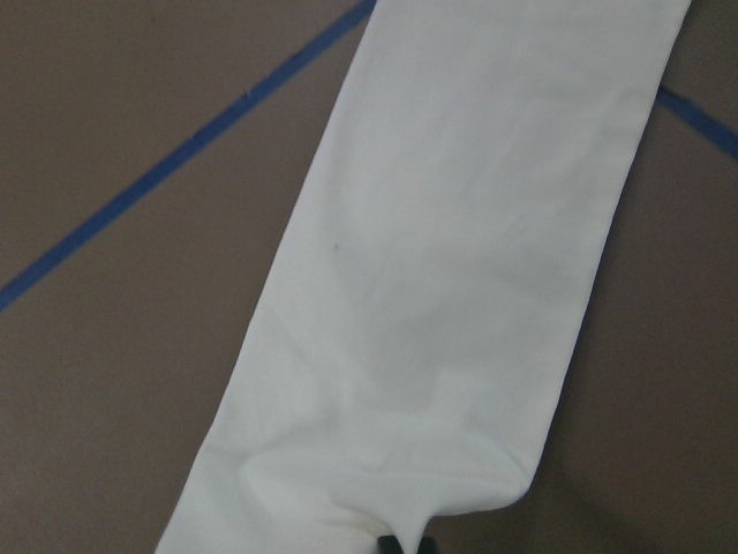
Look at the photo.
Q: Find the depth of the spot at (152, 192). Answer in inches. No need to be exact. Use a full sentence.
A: From the lens, the spot at (152, 192) is about 10 in away.
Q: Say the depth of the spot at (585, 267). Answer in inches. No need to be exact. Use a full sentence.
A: The spot at (585, 267) sits 8 in from the camera.
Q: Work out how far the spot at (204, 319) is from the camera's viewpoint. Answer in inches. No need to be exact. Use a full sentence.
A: In this image, the depth of the spot at (204, 319) is roughly 9 in.
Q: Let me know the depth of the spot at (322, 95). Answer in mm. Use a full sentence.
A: The range from the camera to the spot at (322, 95) is 263 mm.
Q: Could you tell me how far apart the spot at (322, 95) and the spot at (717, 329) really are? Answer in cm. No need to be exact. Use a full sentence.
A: The spot at (322, 95) and the spot at (717, 329) are 20 cm apart.
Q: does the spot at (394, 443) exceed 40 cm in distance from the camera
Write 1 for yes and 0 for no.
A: 0
